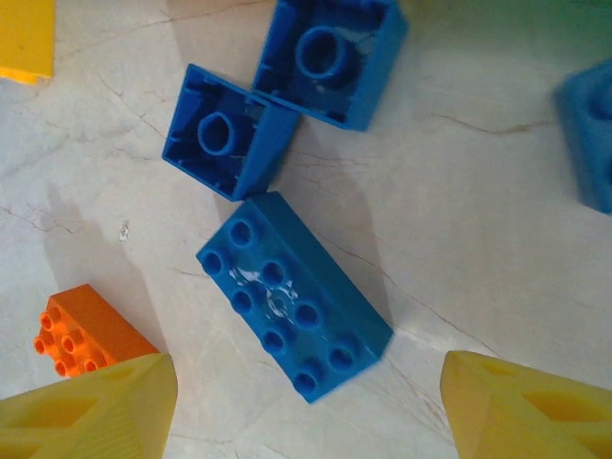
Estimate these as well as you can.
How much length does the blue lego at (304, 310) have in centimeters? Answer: close to 6.1 cm
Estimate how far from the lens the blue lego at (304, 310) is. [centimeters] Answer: 11.6 cm, roughly.
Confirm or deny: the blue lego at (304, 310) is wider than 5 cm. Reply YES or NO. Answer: NO
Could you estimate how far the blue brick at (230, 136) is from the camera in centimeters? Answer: 11.3 cm from the camera.
